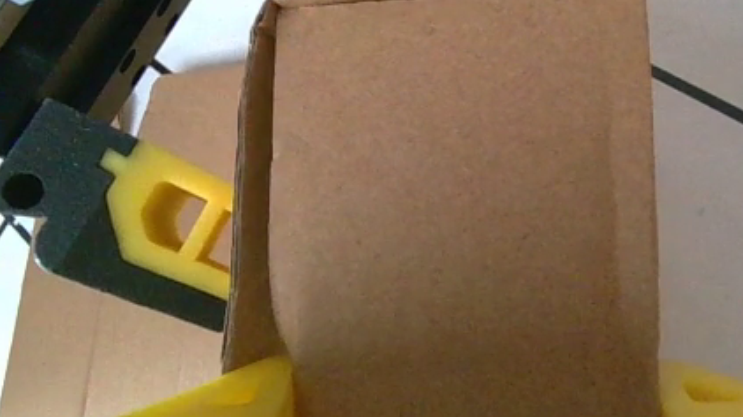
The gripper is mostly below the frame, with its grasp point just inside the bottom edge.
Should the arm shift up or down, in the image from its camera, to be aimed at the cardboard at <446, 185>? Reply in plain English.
In the picture, up.
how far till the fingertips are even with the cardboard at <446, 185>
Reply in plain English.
Close to 0.6 cm.
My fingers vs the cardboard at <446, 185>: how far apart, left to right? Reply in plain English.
Should be 0.3 cm to the left.
